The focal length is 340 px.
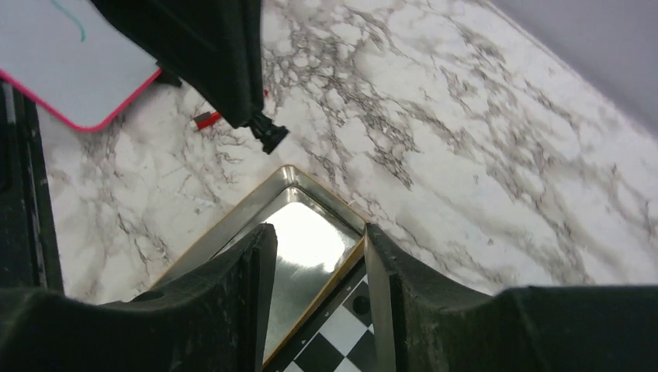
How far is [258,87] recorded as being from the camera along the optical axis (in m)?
0.16

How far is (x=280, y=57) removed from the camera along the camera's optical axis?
0.51m

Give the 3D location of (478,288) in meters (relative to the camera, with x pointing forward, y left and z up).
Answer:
(0.341, -0.150, -0.103)

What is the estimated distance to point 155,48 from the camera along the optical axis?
14.9cm

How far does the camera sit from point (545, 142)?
432mm

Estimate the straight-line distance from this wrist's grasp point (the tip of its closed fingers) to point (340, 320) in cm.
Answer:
19.2

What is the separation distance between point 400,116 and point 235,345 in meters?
0.41

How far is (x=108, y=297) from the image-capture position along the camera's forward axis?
0.33m

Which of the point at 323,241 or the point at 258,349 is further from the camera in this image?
the point at 323,241

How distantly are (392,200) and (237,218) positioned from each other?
0.17 meters

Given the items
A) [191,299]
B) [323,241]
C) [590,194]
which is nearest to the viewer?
[191,299]

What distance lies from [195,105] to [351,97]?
8.42 inches

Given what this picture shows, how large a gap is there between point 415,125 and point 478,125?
0.08m

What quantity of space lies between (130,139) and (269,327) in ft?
0.99

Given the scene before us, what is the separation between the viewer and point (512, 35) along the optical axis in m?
0.54

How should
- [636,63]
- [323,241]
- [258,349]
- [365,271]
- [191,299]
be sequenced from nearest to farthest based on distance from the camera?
[191,299] → [258,349] → [365,271] → [323,241] → [636,63]

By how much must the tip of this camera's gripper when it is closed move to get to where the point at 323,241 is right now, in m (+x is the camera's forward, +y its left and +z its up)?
(0.212, 0.003, -0.038)

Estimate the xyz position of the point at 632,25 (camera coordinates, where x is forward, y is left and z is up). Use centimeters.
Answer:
(42.6, -38.4, 20.7)

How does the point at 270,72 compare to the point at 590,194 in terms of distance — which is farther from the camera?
the point at 270,72

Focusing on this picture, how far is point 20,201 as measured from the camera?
0.38m

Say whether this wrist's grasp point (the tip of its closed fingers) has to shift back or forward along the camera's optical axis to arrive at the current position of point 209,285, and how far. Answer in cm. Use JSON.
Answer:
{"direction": "back", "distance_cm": 6.9}

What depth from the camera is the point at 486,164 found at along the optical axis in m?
0.41

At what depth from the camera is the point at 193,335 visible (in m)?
0.06

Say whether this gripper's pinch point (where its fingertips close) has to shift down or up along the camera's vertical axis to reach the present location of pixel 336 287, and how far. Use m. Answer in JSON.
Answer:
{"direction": "down", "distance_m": 0.078}

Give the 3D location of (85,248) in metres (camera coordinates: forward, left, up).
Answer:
(0.358, 0.264, -0.065)

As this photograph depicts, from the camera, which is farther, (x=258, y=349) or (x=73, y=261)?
(x=73, y=261)

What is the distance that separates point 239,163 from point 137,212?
12.7 centimetres
